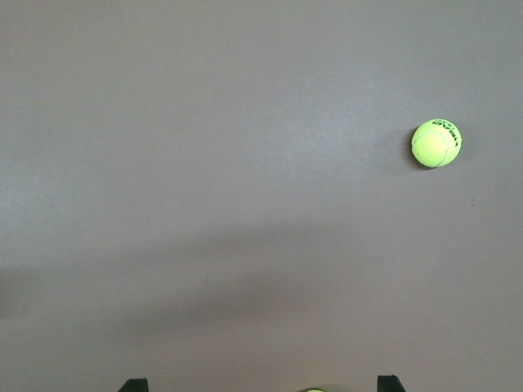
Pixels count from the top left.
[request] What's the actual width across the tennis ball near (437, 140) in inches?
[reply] 2.6 inches
